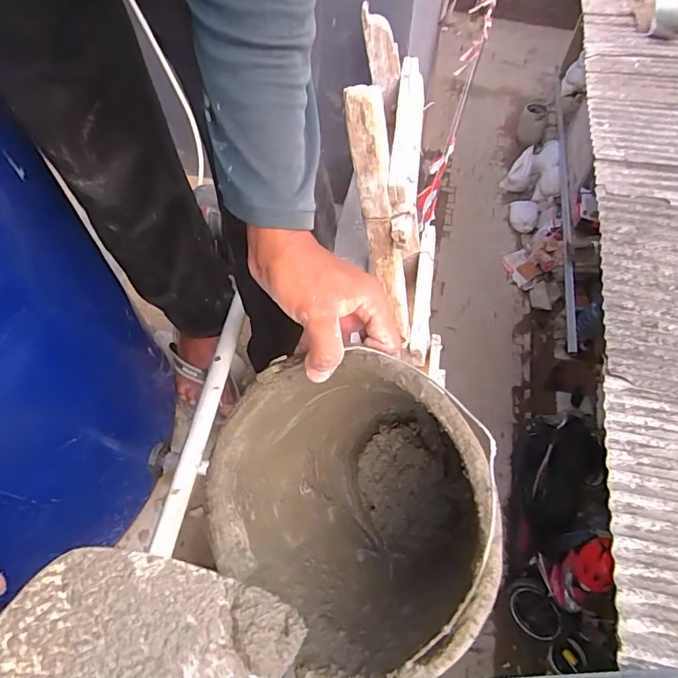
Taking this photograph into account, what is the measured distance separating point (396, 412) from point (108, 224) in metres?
0.462

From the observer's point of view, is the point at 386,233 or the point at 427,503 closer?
the point at 427,503

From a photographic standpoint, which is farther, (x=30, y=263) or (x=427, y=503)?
(x=30, y=263)

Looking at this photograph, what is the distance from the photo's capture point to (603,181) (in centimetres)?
224.0

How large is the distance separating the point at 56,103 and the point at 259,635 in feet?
1.722

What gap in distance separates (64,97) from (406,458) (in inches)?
19.93

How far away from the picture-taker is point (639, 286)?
188.6cm

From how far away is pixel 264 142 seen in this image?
32.6 centimetres

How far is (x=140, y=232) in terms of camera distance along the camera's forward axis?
0.691 meters

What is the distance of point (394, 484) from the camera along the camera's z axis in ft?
1.556

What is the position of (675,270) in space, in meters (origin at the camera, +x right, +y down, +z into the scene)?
(1.495, -0.299, 1.949)

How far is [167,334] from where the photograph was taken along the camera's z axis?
1.054m

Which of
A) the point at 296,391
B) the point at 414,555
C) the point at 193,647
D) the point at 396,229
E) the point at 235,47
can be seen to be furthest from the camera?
the point at 396,229

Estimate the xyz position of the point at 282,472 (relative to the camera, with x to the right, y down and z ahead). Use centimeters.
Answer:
(-5.7, 13.7, 47.6)

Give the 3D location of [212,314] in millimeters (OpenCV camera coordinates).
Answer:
(-229, -43, 863)

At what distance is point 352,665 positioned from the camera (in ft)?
1.153

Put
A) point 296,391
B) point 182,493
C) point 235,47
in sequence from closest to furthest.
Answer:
point 235,47 → point 296,391 → point 182,493

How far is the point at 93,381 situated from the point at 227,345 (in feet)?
0.652

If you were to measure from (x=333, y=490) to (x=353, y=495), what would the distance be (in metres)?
0.025

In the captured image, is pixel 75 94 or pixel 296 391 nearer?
pixel 296 391

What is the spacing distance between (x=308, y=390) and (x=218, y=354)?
274mm

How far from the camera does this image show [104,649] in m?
0.259

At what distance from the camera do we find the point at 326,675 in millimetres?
350
